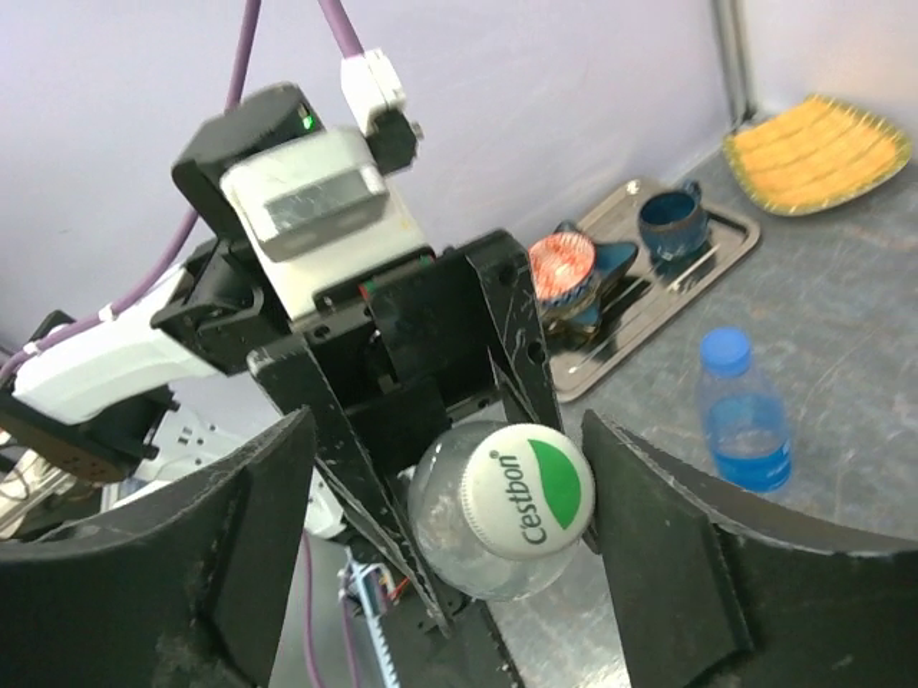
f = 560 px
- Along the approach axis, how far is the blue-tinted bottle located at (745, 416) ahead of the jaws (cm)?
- approximately 14.8 cm
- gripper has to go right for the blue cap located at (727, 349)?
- yes
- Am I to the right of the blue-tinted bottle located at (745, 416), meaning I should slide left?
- no
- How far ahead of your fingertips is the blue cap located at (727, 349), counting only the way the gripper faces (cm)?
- approximately 16.5 cm
